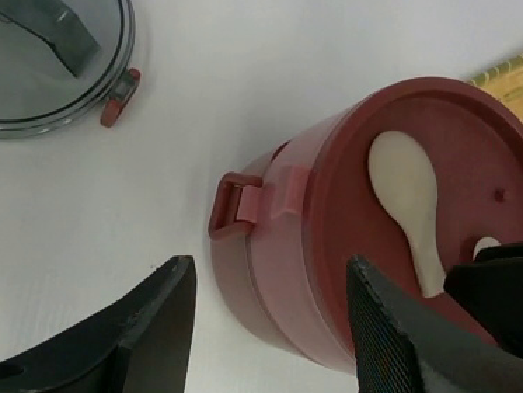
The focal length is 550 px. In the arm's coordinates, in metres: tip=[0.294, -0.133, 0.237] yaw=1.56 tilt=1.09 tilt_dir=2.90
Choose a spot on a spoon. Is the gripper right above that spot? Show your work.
Spoon: at (401, 170)
Where the gripper would land: (133, 284)
Error right in the image: about 0.087 m
Error up in the image: about 0.048 m
Image right, in the arm's axes = (cos(yaw), sin(yaw)) = (cos(1.56), sin(1.56)) = (0.011, 1.000)
Image up, in the arm's axes = (-sin(yaw), cos(yaw)) = (-1.000, 0.011)
Move = error right * image right + error up * image up = 0.087 * (0.011, 1.000) + 0.048 * (-1.000, 0.011) = (-0.047, 0.088) m
New position = tip + move = (0.294, -0.133) + (-0.047, 0.088) = (0.247, -0.045) m
Length of the move = sqrt((-0.047)^2 + 0.088^2) = 0.100 m
Lined up (within 0.02 m)? 0.100 >= 0.02, so no
